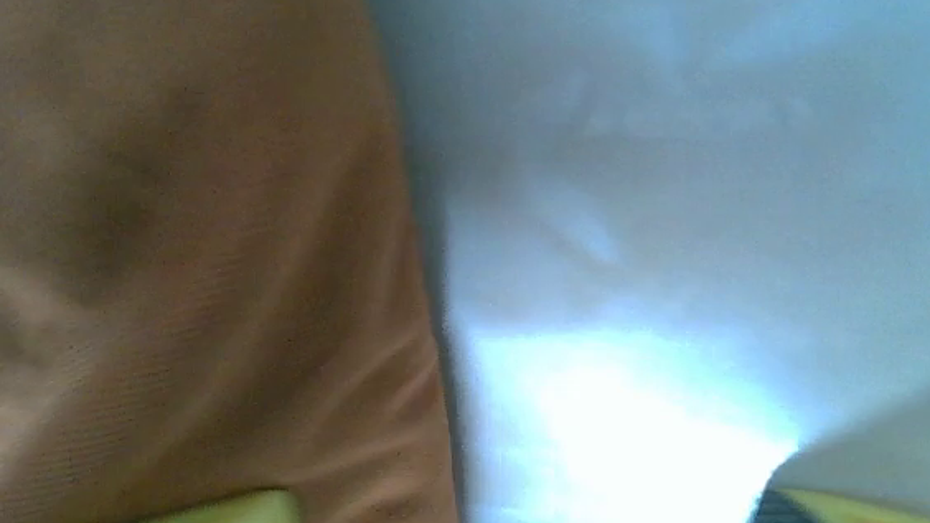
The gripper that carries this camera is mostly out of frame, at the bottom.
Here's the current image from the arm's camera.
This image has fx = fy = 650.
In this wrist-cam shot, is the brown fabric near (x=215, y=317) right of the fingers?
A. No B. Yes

A.

